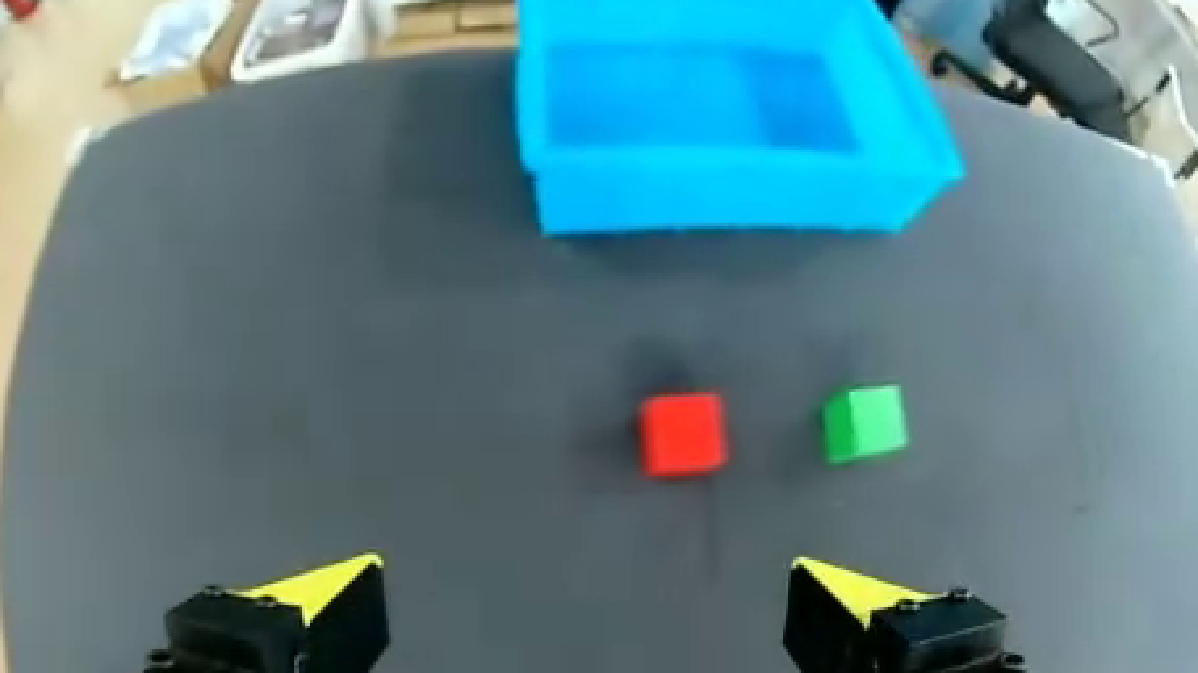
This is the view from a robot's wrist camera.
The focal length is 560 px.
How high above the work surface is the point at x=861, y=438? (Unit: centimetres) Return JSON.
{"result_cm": 2.8}

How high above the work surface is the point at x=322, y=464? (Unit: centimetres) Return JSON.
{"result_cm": 0.0}

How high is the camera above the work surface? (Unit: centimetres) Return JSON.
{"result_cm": 25.6}

